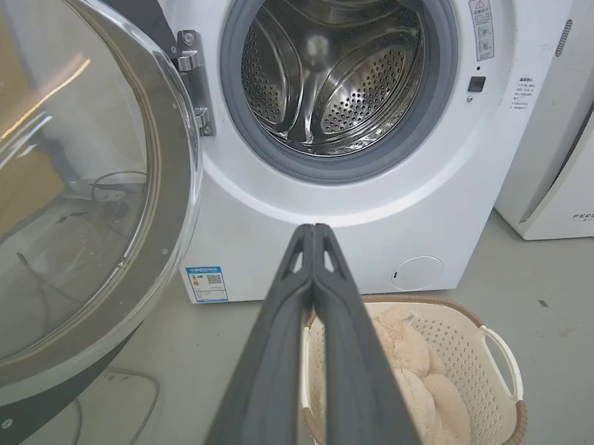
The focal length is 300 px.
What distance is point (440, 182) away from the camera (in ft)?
1.690

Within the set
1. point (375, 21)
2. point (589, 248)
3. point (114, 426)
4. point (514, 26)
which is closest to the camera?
point (514, 26)

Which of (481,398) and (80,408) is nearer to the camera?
(481,398)

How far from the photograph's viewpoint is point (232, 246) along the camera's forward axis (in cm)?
59.1

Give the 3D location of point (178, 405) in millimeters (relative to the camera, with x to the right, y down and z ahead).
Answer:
(-211, 326, 555)

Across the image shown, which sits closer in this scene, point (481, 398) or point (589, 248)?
point (481, 398)

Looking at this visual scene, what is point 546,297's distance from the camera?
2.288 feet

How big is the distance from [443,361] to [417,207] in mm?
289

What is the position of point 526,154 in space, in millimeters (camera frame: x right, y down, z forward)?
(655, -195, 802)

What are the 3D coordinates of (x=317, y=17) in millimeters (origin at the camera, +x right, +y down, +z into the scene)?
(44, -468, 668)

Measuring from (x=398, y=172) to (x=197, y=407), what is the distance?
0.545 meters

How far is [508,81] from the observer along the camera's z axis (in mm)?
408

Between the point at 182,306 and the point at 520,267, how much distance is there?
2.880 feet

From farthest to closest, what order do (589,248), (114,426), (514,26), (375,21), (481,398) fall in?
(589,248) > (375,21) > (114,426) > (481,398) > (514,26)

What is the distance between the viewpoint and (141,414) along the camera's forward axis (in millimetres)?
545

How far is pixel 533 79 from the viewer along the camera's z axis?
406 mm

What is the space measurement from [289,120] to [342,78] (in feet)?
0.591

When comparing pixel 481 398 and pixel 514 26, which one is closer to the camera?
pixel 514 26

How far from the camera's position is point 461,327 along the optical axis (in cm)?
50.8

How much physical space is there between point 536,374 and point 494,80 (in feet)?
1.845

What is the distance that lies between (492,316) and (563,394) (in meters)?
0.187

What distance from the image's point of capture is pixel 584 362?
0.564 m

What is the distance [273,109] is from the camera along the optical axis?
2.643 feet
